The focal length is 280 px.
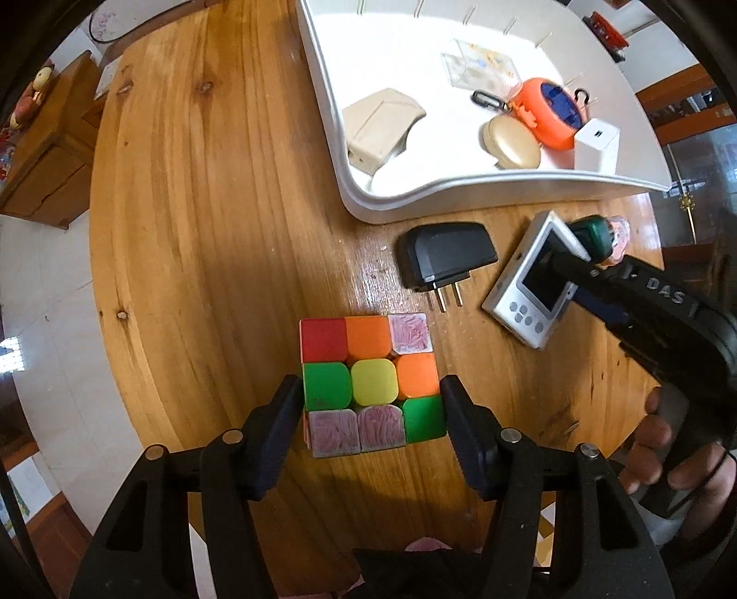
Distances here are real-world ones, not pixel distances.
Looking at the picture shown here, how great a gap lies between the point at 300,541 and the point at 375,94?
0.335 meters

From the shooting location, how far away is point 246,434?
0.072 meters

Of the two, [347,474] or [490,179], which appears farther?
[347,474]

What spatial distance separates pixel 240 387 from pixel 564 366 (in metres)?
0.256

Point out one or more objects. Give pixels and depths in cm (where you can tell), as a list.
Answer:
- low wooden cabinet (42, 171)
- round wooden counter (194, 231): 15.2 cm
- pale tiled floor (51, 350)

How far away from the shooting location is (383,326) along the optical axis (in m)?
0.110

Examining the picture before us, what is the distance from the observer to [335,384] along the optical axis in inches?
3.96

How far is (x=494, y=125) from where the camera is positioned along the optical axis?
6.48 inches

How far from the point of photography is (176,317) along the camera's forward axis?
0.152 meters

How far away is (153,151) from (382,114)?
6.71 inches

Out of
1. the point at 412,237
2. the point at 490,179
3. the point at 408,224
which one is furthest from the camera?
the point at 408,224

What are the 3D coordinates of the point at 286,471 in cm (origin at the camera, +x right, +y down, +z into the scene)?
(-5.7, 11.3, 16.7)

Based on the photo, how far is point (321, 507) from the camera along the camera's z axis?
0.564 feet

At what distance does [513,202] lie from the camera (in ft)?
0.542

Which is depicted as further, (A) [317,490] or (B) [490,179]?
(A) [317,490]

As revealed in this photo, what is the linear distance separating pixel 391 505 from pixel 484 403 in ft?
0.349

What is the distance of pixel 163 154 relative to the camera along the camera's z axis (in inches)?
5.66

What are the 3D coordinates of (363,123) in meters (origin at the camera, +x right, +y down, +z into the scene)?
(-0.003, -0.110, 0.143)
